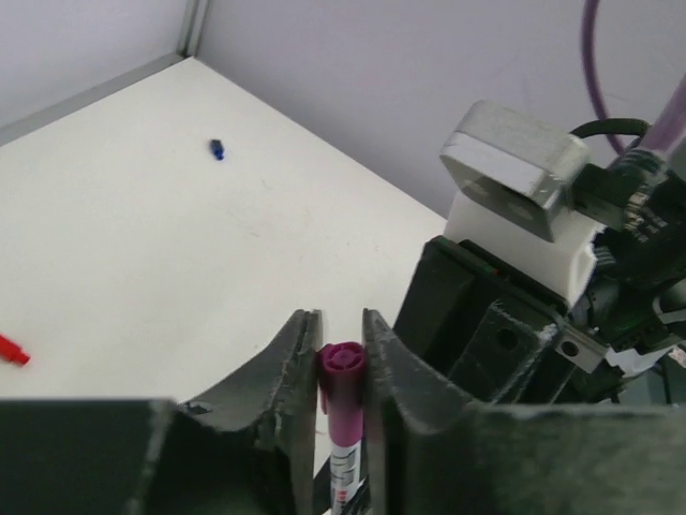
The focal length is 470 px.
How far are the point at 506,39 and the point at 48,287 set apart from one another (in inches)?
26.70

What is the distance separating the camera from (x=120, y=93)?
2.192ft

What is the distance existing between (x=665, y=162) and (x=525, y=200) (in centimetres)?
4.3

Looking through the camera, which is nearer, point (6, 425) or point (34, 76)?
point (6, 425)

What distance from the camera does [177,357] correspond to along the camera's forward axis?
457 mm

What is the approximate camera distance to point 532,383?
0.187 m

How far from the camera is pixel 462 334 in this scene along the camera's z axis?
0.587 feet

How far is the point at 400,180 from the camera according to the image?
34.40 inches

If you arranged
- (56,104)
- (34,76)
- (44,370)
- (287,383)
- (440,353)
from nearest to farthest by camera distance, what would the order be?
(287,383), (440,353), (44,370), (34,76), (56,104)

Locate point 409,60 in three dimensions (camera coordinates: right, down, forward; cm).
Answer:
(10.8, -31.6, 74.8)

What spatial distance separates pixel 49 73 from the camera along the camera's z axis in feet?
1.897

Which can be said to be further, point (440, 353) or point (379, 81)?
point (379, 81)

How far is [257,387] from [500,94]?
0.758 metres

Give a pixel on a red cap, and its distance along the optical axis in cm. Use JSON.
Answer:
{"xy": [6, 348], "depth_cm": 38.7}

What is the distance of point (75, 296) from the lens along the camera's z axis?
1.477ft

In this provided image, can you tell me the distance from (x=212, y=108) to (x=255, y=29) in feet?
0.566

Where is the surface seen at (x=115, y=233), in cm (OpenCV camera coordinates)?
(-25.2, -2.7, 51.5)

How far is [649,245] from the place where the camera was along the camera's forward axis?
0.198 meters
